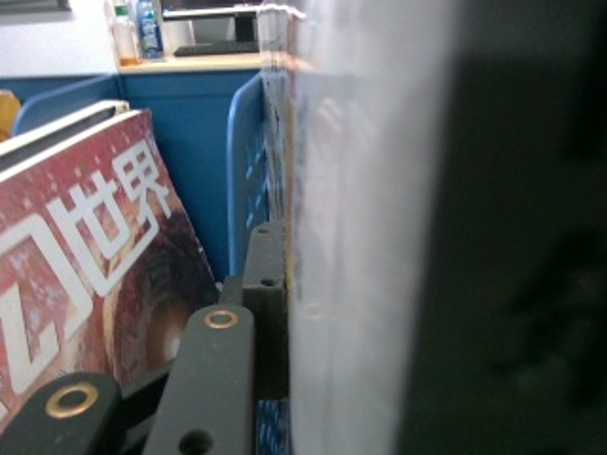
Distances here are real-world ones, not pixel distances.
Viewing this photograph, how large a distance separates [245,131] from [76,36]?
1377mm

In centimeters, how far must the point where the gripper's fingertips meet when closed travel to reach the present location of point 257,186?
7.9

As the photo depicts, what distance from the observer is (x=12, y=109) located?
8.62 inches

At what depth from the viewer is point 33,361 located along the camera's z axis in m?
0.12

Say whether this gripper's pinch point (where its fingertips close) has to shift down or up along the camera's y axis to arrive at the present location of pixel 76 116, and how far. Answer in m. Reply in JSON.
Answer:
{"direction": "up", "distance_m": 0.055}

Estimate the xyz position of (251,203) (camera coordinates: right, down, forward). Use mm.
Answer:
(-22, -10, 171)

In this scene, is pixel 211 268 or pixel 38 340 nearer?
pixel 38 340

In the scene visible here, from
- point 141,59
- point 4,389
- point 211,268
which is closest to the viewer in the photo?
point 4,389

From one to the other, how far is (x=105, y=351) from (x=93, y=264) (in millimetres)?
32

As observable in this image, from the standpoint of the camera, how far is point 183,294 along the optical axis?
21.0 cm

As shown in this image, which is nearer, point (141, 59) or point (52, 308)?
point (52, 308)

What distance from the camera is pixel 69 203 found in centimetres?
14.3

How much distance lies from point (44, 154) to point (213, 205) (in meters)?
0.11

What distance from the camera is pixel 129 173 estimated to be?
0.18 metres

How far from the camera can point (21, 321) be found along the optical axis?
0.12m

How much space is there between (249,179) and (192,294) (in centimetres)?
8.5

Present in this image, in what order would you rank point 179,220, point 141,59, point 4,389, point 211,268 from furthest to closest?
point 141,59
point 211,268
point 179,220
point 4,389

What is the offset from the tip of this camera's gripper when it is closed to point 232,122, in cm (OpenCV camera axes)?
(-2.8, -4.2, 2.6)

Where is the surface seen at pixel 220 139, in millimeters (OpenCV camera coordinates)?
(-45, -49, 225)

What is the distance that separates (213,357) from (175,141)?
0.595 feet

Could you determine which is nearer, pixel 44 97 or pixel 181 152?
pixel 44 97

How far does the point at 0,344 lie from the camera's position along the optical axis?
10.9 cm

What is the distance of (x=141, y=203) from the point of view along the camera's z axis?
0.19m

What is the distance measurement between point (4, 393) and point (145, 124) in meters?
0.14

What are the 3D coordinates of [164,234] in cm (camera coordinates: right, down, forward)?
(-6.9, 0.3, 20.1)

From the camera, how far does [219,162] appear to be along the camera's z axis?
23.1 cm
